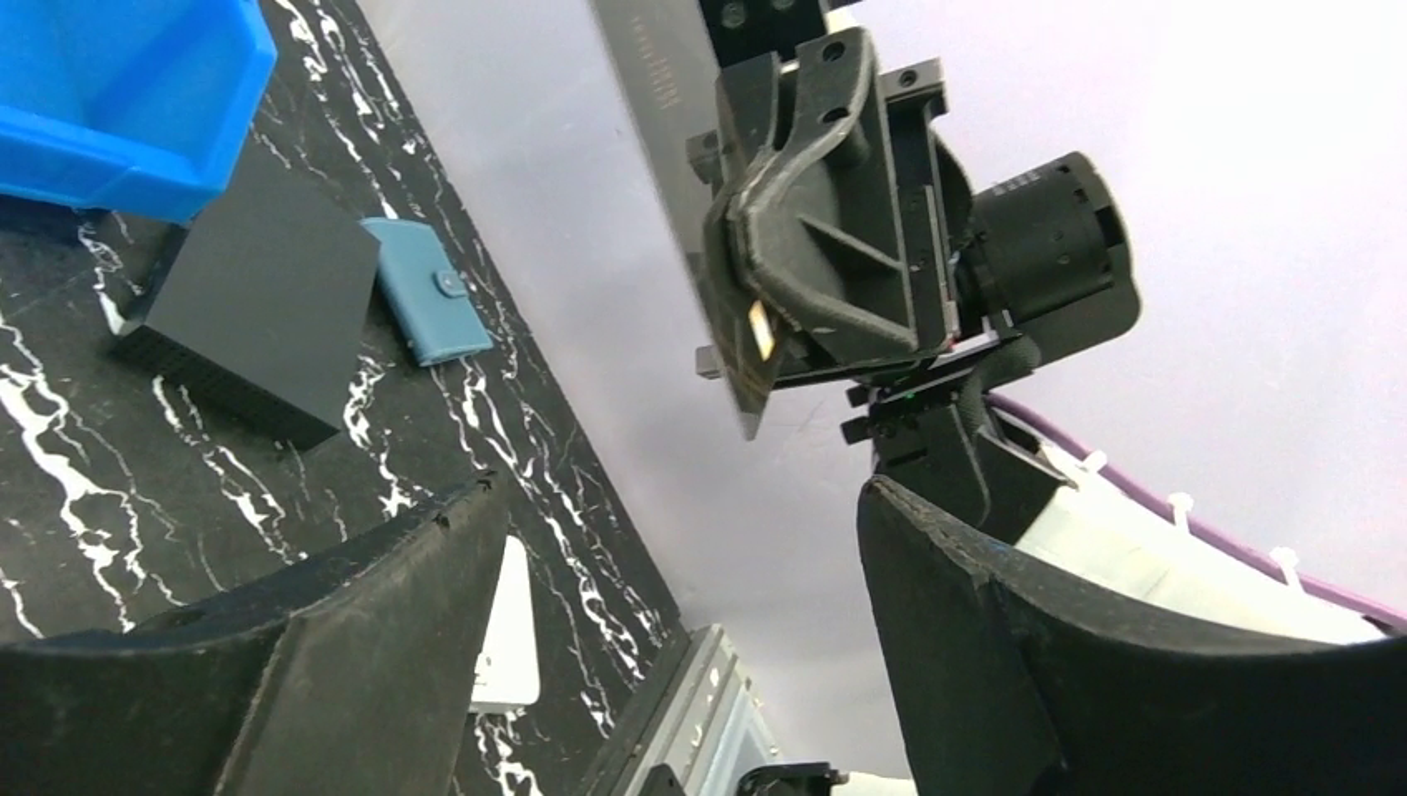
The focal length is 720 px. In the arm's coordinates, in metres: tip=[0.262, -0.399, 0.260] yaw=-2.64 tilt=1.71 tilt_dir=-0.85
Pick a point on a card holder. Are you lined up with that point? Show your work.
Card holder: pixel (417, 274)
Spot straight below the gripper: below the picture
Error right in the picture ≈ -0.004 m
Error up in the picture ≈ 0.347 m
Picture right, in the arm's axes = (cos(yaw), sin(yaw)) = (cos(-2.64), sin(-2.64)) = (-0.877, -0.481)
Picture up, in the arm's axes = (-sin(yaw), cos(yaw)) = (0.481, -0.877)
Move = error right × picture right + error up × picture up = -0.004 × (-0.877, -0.481) + 0.347 × (0.481, -0.877) = (0.170, -0.302) m
Goal = tip + move = (0.262, -0.399) + (0.170, -0.302) = (0.432, -0.701) m
Length of the move = √(0.170² + (-0.302)²) = 0.347 m
Lined up (within 0.02 m)? 0.347 ≥ 0.02, so no
